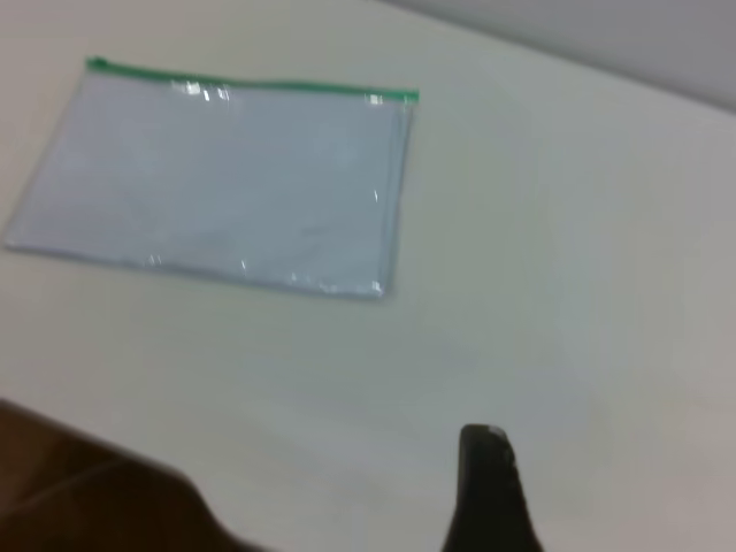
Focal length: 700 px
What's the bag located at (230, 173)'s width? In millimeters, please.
roughly 305mm

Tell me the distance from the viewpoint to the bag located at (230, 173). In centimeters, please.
The camera is 61.3cm from the bag located at (230, 173).

